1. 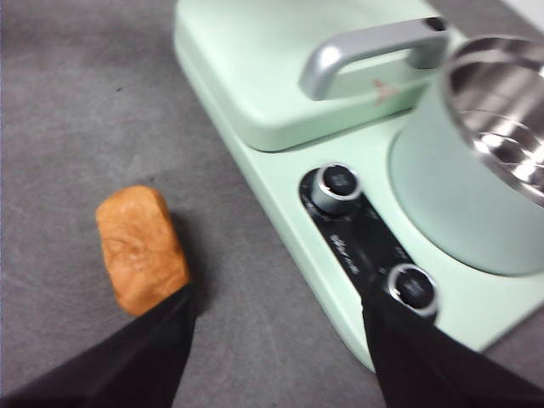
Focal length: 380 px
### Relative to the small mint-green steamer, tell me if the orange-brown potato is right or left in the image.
left

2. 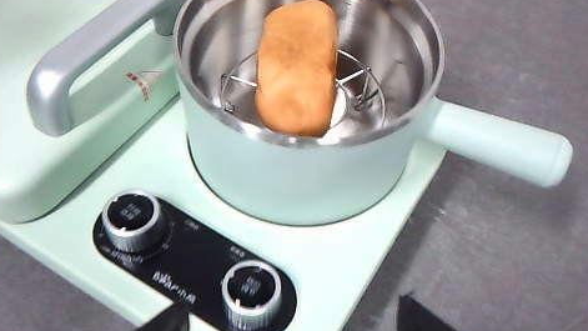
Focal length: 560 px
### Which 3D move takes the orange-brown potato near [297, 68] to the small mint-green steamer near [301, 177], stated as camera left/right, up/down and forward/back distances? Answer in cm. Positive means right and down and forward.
(0.2, 6.3, -0.8)

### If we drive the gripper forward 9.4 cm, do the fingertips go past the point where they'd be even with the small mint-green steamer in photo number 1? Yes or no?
no

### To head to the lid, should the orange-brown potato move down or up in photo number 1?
up

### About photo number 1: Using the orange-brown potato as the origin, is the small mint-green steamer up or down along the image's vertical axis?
up

